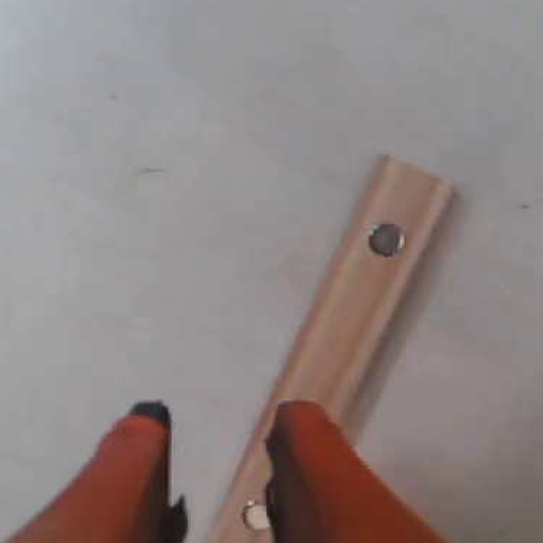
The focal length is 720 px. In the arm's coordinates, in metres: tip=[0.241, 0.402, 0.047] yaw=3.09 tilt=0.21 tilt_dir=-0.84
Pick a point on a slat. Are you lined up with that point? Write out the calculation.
Slat: at (345, 323)
Going straight down, the gripper lands at: (258, 350)
Gap right in the image: about 0.021 m
Gap up in the image: about 0.009 m
Image right, in the arm's axes = (cos(yaw), sin(yaw)) = (cos(3.09), sin(3.09)) = (-0.999, 0.052)
Image up, in the arm's axes = (-sin(yaw), cos(yaw)) = (-0.052, -0.999)
Move = gap right * image right + gap up * image up = 0.021 * (-0.999, 0.052) + 0.009 * (-0.052, -0.999) = (-0.021, -0.008) m
Target = tip + move = (0.241, 0.402) + (-0.021, -0.008) = (0.220, 0.394) m
Length of the move = sqrt((-0.021)^2 + (-0.008)^2) = 0.022 m
Lined up (within 0.02 m)? 0.022 >= 0.02, so no
